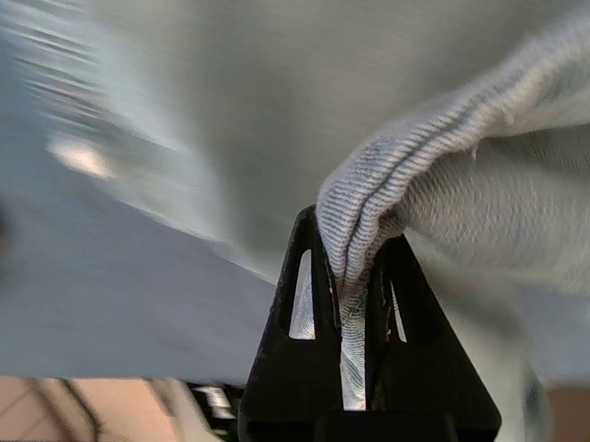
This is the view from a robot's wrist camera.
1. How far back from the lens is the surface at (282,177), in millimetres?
about 251 millimetres
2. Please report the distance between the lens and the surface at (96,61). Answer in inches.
about 9.9 inches
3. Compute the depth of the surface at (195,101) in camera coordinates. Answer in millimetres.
about 237 millimetres
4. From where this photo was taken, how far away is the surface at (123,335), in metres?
about 0.422 metres
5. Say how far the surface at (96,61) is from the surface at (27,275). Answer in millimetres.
about 277 millimetres
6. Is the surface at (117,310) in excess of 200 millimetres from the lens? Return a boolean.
true
